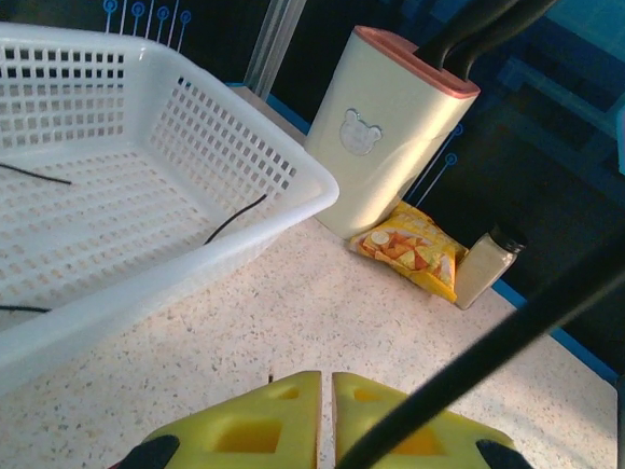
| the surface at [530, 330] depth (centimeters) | 4.0 |
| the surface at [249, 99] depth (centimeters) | 69.0 |
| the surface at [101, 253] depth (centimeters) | 33.0 |
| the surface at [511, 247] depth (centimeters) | 44.2 |
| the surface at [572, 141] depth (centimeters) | 51.8 |
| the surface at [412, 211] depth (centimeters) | 55.4 |
